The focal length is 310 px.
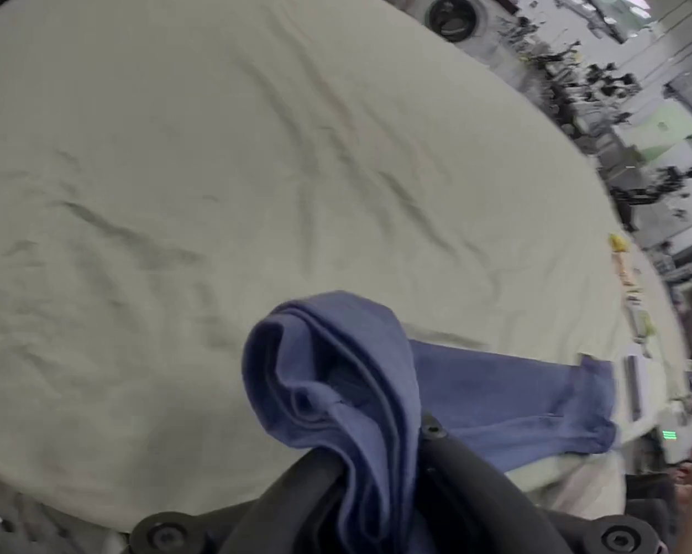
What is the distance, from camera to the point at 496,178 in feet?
1.550

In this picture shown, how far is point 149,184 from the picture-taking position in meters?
0.209

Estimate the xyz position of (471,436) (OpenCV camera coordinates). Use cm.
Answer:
(11.3, 15.2, 25.4)

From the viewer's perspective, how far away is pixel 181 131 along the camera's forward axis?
0.236m

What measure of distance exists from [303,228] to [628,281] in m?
1.007

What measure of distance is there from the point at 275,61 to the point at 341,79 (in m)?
0.094

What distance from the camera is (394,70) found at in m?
0.460

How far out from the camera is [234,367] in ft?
0.650

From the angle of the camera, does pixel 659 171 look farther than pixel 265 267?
Yes

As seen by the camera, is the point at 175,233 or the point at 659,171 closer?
the point at 175,233

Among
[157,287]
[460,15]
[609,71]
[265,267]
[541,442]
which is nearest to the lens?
[157,287]

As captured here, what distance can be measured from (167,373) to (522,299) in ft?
1.338

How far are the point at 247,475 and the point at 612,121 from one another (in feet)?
19.278

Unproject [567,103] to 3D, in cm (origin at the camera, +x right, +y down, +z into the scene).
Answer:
(333.3, -276.3, 352.0)

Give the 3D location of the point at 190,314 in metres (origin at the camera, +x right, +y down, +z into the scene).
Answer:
(-0.105, 0.025, 0.196)

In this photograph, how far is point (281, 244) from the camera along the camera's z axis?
246 millimetres

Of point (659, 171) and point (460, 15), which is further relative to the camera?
point (659, 171)

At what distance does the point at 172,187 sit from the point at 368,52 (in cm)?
42.0

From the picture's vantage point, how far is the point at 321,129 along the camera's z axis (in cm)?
31.4

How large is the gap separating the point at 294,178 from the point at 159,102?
0.156 m

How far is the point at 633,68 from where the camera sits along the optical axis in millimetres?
3493

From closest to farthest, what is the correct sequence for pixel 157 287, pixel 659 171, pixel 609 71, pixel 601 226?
pixel 157 287 < pixel 601 226 < pixel 659 171 < pixel 609 71

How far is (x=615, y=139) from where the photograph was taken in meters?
3.344
